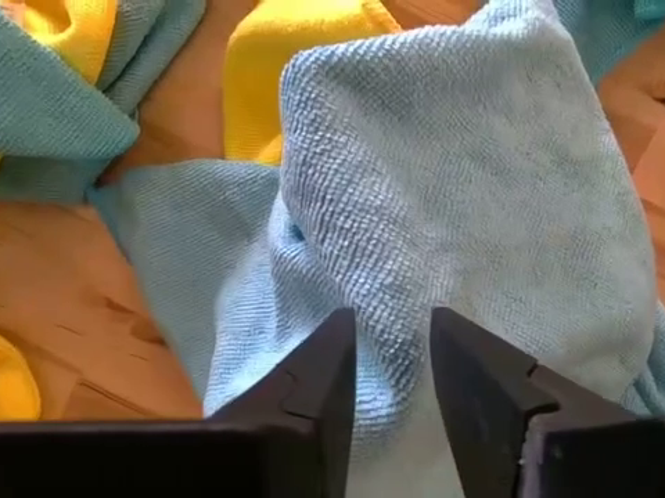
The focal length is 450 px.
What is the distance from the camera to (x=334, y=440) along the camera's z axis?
6.9 cm

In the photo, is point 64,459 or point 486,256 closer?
point 64,459

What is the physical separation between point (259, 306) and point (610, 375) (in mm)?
140

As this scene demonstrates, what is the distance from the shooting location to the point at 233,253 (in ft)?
0.75

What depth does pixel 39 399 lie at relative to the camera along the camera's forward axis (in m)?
0.26

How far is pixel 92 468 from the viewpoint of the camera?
0.04 metres

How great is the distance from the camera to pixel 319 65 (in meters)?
0.12

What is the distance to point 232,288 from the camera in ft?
0.72

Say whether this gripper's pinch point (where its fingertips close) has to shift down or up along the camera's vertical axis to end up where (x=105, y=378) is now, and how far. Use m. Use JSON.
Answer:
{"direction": "down", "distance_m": 0.054}

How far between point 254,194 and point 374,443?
14.3cm

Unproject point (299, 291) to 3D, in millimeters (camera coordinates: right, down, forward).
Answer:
(-10, 13, 141)

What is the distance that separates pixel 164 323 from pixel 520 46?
0.21 meters

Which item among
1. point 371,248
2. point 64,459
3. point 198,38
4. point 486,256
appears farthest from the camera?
point 198,38

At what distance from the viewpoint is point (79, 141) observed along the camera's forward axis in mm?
204

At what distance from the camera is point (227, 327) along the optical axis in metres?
0.20

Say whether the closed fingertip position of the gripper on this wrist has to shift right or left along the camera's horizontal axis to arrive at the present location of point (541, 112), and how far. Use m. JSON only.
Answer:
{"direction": "right", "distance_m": 0.053}

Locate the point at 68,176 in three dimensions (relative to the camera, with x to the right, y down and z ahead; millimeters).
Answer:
(-139, -38, 243)

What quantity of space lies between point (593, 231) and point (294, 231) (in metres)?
0.11

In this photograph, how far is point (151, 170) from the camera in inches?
9.57

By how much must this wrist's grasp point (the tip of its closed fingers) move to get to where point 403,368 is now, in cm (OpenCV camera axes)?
(0.1, 1.1, 0.1)

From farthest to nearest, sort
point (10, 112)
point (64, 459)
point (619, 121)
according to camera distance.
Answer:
point (619, 121) > point (10, 112) > point (64, 459)

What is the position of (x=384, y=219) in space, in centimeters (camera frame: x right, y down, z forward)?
(1.4, -0.8, 11.8)

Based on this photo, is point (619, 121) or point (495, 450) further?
point (619, 121)

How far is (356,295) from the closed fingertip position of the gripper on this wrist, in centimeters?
1.4

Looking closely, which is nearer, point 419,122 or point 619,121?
point 419,122

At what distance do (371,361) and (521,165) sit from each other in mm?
83

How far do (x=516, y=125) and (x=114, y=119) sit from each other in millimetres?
176
